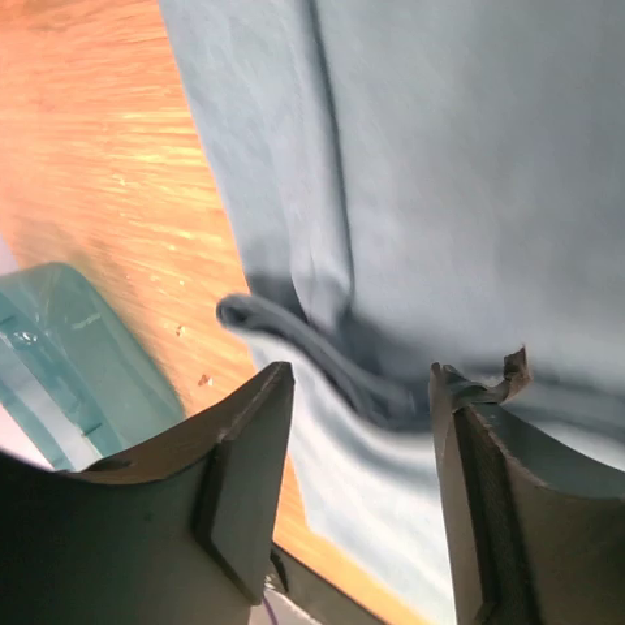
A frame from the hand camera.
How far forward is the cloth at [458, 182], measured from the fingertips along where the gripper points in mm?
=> 50
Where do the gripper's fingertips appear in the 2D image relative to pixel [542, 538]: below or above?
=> above
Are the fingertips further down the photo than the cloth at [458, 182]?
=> yes
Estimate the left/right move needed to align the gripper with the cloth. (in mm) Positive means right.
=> 30
